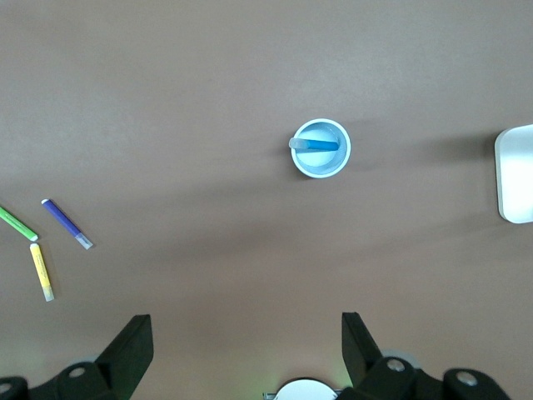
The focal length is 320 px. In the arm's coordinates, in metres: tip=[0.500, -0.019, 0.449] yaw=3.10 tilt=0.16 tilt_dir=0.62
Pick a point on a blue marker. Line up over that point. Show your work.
Blue marker: at (316, 146)
Going straight down, the gripper lands at: (290, 182)
Offset right in the picture ≈ 0.046 m
Offset up in the picture ≈ 0.069 m
Picture right, in the arm's axes = (cos(yaw), sin(yaw)) = (cos(3.10), sin(3.10)) = (-0.999, 0.042)
Picture up, in the arm's axes = (-sin(yaw), cos(yaw)) = (-0.042, -0.999)
Move = offset right × picture right + offset up × picture up = 0.046 × (-0.999, 0.042) + 0.069 × (-0.042, -0.999) = (-0.049, -0.067) m
Target = tip + move = (0.500, -0.019) + (-0.049, -0.067) = (0.451, -0.086) m
Length of the move = √((-0.049)² + (-0.067)²) = 0.083 m
Lined up before the move (within 0.02 m)? 0.083 ≥ 0.02, so no
